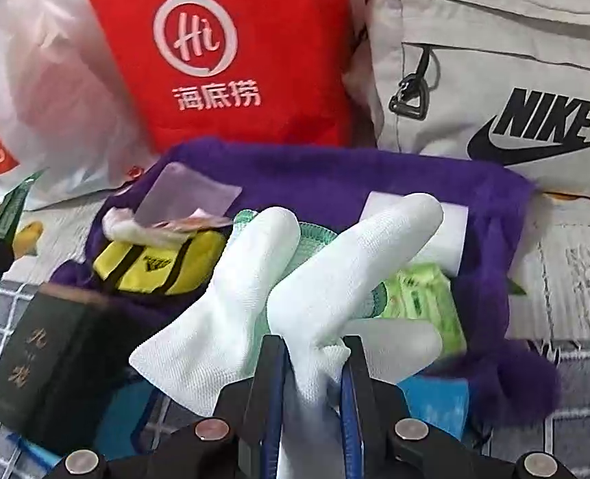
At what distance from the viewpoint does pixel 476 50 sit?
0.960 ft

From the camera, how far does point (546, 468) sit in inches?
2.37

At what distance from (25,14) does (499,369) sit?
1.678 feet

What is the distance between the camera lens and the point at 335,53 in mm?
355

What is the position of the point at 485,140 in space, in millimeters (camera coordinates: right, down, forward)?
(158, -83, 320)

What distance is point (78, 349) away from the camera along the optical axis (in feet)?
0.84

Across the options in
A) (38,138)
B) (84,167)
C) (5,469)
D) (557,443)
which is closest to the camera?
(557,443)

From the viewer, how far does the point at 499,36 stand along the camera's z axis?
283mm

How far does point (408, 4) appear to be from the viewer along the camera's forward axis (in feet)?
1.00

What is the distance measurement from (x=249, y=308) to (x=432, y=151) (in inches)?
11.00

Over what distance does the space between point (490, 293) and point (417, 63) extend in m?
0.20

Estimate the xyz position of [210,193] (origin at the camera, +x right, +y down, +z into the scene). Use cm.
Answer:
(-8.4, -4.5, 41.1)

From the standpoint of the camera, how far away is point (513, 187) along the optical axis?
302 millimetres

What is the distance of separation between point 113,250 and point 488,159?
32.8 centimetres

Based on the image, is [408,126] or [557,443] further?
[408,126]

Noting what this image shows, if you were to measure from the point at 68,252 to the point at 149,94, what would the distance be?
19.2 centimetres

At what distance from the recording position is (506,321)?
0.750ft

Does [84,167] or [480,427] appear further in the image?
[84,167]

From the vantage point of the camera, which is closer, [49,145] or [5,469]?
[5,469]

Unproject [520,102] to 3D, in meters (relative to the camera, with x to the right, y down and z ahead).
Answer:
(0.180, -0.111, 0.292)

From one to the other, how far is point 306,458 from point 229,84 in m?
0.34

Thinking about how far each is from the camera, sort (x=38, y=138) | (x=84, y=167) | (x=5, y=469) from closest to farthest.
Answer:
(x=5, y=469) < (x=38, y=138) < (x=84, y=167)

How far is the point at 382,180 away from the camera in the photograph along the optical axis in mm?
366
